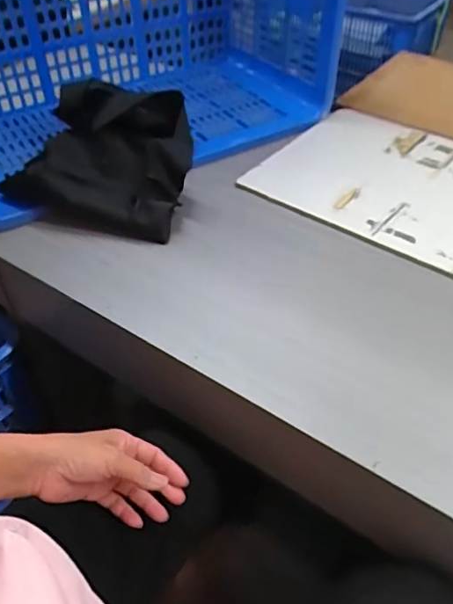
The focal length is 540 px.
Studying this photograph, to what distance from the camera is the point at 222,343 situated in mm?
589

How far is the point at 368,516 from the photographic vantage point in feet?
1.713

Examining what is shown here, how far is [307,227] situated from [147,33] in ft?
1.703

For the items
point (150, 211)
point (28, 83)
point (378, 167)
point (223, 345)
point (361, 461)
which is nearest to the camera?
point (361, 461)

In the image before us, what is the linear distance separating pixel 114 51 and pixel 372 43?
1114mm

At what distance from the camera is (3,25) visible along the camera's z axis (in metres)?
0.843

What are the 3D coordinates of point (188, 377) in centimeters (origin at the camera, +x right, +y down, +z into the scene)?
(-4.1, 8.1, 57.5)

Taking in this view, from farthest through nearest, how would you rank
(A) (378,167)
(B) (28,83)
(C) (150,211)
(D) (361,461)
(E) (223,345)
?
(B) (28,83), (A) (378,167), (C) (150,211), (E) (223,345), (D) (361,461)

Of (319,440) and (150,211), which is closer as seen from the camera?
(319,440)

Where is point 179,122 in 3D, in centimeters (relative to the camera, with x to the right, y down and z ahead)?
(-6.9, -26.7, 79.9)

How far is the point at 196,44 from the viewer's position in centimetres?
101.5

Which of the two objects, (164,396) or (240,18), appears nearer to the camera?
(164,396)

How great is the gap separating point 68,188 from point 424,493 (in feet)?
1.765

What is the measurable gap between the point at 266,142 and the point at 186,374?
47.7 cm

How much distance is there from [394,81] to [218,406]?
715 millimetres

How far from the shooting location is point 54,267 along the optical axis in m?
0.677

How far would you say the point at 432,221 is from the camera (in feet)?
2.370

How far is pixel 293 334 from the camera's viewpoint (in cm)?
59.9

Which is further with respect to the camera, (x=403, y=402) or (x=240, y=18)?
(x=240, y=18)

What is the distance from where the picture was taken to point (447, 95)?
93.0cm

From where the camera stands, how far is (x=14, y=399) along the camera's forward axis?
2.681 ft

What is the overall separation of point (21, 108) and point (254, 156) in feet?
1.380

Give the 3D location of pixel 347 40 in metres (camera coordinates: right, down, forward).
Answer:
(0.378, -0.823, 1.694)
